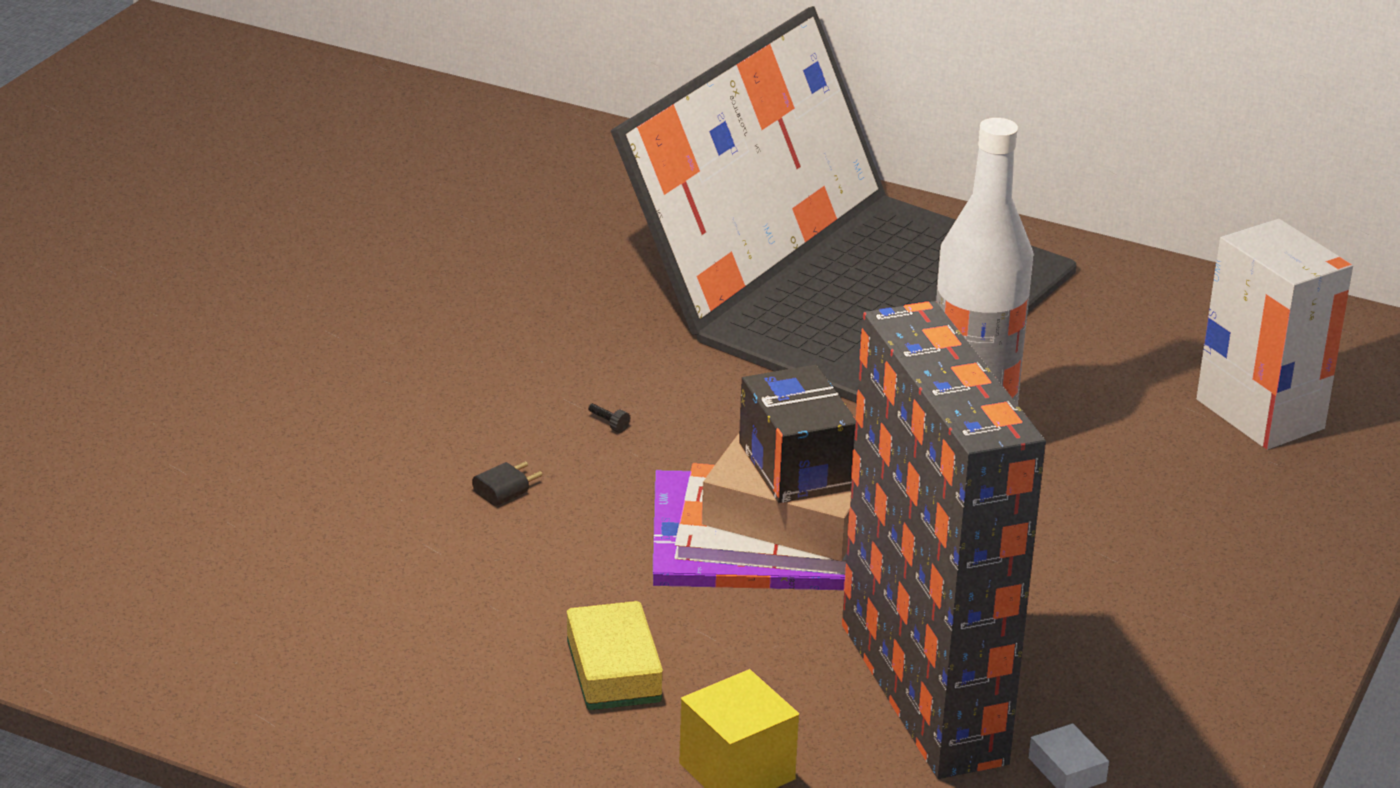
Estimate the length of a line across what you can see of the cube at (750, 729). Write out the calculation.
Real span ~ 8.5 cm
Edges: (680, 729), (797, 729)
Span in the image = 797 - 680 = 117 px
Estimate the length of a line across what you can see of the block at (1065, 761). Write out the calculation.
Real span ~ 4.2 cm
Edges: (1048, 778), (1088, 740)
Span in the image = sqrt((1088 - 1048)**2 + (778 - 740)**2) = 55 px
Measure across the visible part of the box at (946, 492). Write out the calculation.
Real span ~ 31.8 cm
Edges: (928, 762), (957, 328)
Span in the image = sqrt((957 - 928)**2 + (762 - 328)**2) = 435 px
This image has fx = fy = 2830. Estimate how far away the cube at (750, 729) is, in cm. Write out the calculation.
Distance = focal length * real span / span in the image = 2830 * 8.5 / 117 = 205.6 cm
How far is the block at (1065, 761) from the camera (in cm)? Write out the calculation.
Distance = focal length * real span / span in the image = 2830 * 4.2 / 55 = 216.1 cm
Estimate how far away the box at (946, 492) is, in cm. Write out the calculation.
Distance = focal length * real span / span in the image = 2830 * 31.8 / 435 = 206.9 cm
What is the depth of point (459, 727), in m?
2.082
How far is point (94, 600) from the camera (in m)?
2.199
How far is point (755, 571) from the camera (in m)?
2.234
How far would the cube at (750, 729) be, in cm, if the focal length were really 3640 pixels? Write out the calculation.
Distance = focal length * real span / span in the image = 3640 * 8.5 / 117 = 264.4 cm
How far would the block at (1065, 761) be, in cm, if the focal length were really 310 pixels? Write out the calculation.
Distance = focal length * real span / span in the image = 310 * 4.2 / 55 = 23.7 cm
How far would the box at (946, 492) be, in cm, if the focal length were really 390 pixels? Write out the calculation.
Distance = focal length * real span / span in the image = 390 * 31.8 / 435 = 28.5 cm
